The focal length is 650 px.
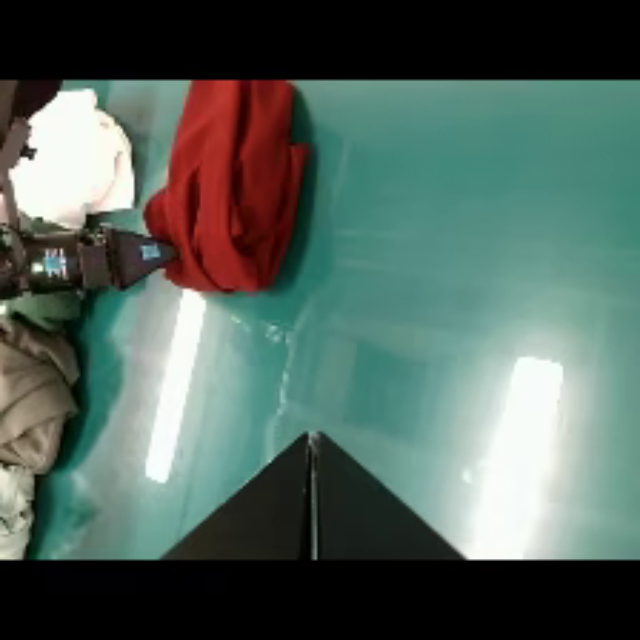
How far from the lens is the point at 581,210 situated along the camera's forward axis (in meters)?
0.467

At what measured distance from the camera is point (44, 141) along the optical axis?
0.824 meters

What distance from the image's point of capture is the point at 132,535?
74.3 cm

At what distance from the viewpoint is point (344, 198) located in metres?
0.601

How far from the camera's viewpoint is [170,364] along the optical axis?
733 millimetres

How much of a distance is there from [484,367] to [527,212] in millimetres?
120

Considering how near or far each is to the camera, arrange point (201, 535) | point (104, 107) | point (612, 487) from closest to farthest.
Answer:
point (201, 535) → point (612, 487) → point (104, 107)

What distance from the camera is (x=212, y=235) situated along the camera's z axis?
0.582m

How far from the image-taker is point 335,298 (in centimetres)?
59.4

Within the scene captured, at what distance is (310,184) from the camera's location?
0.629 meters

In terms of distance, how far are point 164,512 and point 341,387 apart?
0.267m

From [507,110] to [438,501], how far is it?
1.018ft

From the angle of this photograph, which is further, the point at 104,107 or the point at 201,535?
the point at 104,107

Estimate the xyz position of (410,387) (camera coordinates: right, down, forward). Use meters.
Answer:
(0.108, 0.026, 0.535)

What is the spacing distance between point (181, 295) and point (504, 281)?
366 millimetres

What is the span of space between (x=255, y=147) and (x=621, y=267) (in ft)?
1.017

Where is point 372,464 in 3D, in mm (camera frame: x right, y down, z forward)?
(80, 92, 550)

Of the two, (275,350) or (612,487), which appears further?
(275,350)

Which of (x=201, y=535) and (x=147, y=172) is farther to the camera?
(x=147, y=172)

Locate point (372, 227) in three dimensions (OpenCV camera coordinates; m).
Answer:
(0.084, -0.113, 0.578)

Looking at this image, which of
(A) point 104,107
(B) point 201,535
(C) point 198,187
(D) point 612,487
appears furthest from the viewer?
(A) point 104,107

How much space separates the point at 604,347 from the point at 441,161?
0.663 feet

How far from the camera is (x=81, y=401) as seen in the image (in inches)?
32.87
